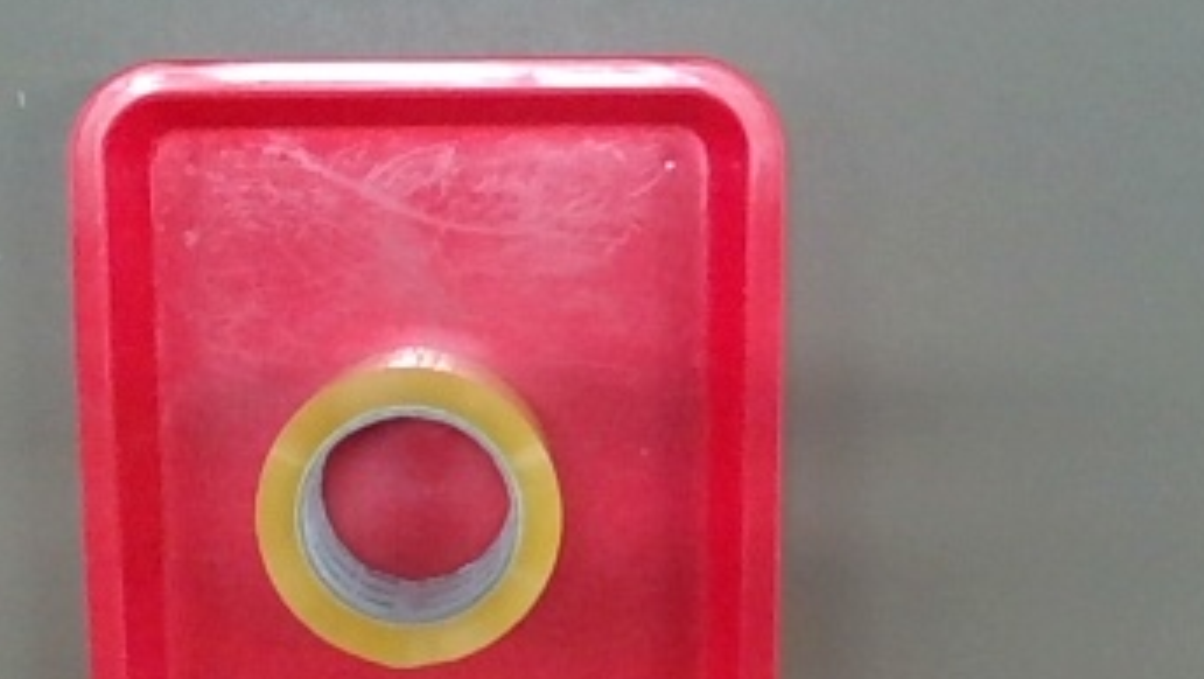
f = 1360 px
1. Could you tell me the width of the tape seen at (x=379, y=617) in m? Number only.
0.111
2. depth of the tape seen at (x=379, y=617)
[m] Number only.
0.500
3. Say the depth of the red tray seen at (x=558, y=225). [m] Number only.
0.534
